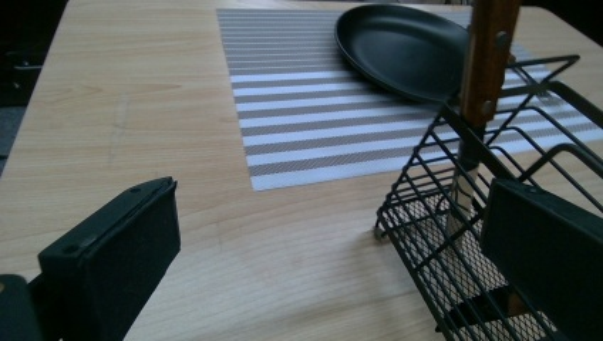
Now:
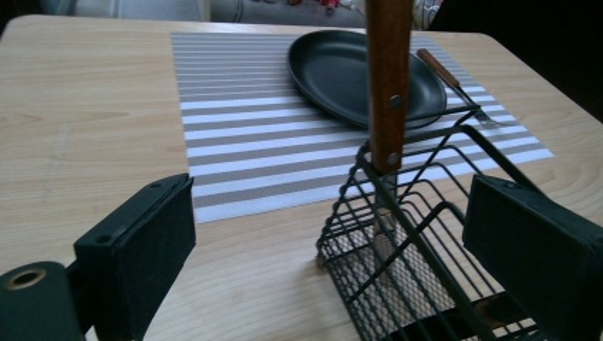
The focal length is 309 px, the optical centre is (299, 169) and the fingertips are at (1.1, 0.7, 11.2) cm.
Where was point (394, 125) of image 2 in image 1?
[495, 68]
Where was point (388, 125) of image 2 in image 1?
[489, 68]
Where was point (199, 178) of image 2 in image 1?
[253, 148]
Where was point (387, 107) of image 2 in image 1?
[492, 45]
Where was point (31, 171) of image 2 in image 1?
[97, 138]
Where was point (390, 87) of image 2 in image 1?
[499, 20]
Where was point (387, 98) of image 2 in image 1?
[494, 34]
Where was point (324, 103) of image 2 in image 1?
[377, 76]
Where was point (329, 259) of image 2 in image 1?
[393, 227]
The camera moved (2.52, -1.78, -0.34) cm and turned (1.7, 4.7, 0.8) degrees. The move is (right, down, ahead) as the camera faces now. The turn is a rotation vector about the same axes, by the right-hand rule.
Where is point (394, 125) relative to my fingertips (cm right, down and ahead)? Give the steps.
In image 1: (495, 68)
Lens distortion: small
Corrected for the turn = (495, 68) rotated by (-1.7, -4.7, -0.8) degrees = (458, 80)
Shift in x = 458 - 394 = 64 px
Pixels from centre = 458 - 299 = 159 px
Depth = (focal length × move right - pixels from centre × move ahead) / shift = (309 × 2.52 - 159 × (-0.34)) / 64 = (778.68 - (-54.06)) / 64 = 832.74 / 64 = 13.0 cm
Right of the camera = (x - centre x) × depth / focal length = (394 - 299) × 13.0 / 309 = 4.0 cm
Down from the camera = (y - centre y) × depth / focal length = (125 - 169) × 13.0 / 309 = -1.9 cm
Offset = (right, down, depth) - fingertips = (4.0, -1.9, 13.0) - (1.1, 0.7, 11.2) = (2.9, -2.6, 1.8) cm
Between the fingers? no
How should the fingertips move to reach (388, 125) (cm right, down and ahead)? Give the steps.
In image 1: (489, 68)
Lens distortion: small
Corrected for the turn = (489, 68) rotated by (-1.7, -4.7, -0.8) degrees = (453, 80)
Shift in x = 453 - 388 = 65 px
Pixels from centre = 453 - 299 = 154 px
Depth = (focal length × move right - pixels from centre × move ahead) / shift = (309 × 2.52 - 154 × (-0.34)) / 65 = (778.68 - (-52.36)) / 65 = 831.04 / 65 = 12.8 cm
Right of the camera = (x - centre x) × depth / focal length = (388 - 299) × 12.8 / 309 = 3.7 cm
Down from the camera = (y - centre y) × depth / focal length = (125 - 169) × 12.8 / 309 = -1.8 cm
Offset = (right, down, depth) - fingertips = (3.7, -1.8, 12.8) - (1.1, 0.7, 11.2) = (2.6, -2.5, 1.6) cm
Between the fingers? no
